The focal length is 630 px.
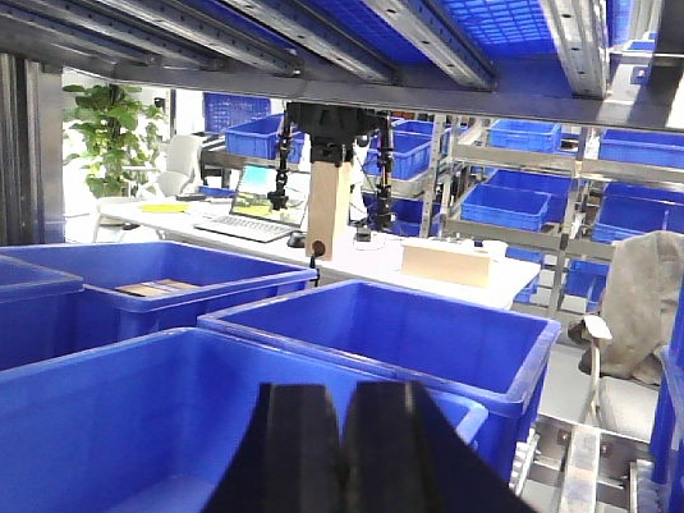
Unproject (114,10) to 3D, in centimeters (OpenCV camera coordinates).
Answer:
(-28.7, -31.0, 79.8)

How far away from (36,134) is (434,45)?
73.5cm

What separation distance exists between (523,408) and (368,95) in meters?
0.550

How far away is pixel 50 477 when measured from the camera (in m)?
0.492

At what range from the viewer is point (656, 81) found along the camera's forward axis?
2.672ft

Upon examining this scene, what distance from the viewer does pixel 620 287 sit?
204.7 cm

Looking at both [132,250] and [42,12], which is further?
[132,250]

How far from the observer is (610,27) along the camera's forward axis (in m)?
0.715

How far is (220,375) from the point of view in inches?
24.47

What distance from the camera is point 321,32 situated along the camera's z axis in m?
0.720

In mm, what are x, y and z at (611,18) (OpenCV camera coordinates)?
(285, -252, 675)

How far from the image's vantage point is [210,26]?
78.1cm

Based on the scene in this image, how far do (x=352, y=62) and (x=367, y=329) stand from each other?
1.291ft

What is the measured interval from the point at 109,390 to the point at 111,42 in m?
0.656

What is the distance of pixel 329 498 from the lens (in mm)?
88

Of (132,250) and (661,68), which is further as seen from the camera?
(132,250)

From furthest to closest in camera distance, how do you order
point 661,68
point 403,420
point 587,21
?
point 661,68
point 587,21
point 403,420

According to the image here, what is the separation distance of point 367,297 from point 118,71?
2.029 ft

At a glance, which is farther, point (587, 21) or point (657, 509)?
point (657, 509)

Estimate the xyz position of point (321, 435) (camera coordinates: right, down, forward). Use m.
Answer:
(-0.003, 0.029, 0.103)

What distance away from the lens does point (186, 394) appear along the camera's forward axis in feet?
2.083

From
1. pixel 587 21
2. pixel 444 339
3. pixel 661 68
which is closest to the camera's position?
pixel 587 21

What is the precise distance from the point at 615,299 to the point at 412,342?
4.388 ft
